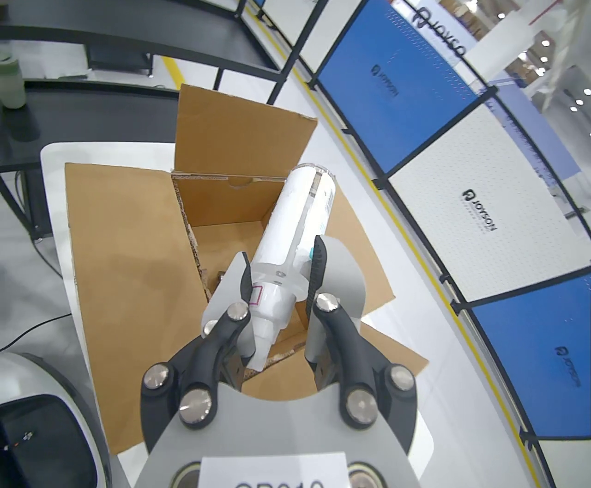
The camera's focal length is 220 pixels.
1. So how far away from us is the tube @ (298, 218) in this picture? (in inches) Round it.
Somewhere near 5 inches.
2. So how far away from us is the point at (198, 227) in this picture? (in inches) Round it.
Somewhere near 19 inches.
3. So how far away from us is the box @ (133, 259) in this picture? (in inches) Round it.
Somewhere near 9 inches.
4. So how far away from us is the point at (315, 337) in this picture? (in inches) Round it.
Somewhere near 3 inches.
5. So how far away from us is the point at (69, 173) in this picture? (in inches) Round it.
Somewhere near 10 inches.
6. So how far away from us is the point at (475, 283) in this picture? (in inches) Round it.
Somewhere near 77 inches.
